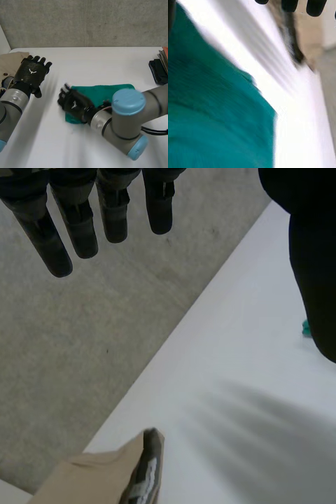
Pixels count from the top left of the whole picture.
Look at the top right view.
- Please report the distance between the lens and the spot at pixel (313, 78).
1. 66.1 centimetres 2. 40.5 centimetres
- 1
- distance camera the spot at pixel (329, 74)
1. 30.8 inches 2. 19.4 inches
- 1
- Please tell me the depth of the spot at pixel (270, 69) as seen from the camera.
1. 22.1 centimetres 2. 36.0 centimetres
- 2
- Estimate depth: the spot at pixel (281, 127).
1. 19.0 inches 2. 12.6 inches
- 2
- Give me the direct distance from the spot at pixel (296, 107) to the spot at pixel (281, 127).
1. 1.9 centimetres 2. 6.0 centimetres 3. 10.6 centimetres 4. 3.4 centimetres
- 3
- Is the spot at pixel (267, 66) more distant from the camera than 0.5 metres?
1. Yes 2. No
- 2
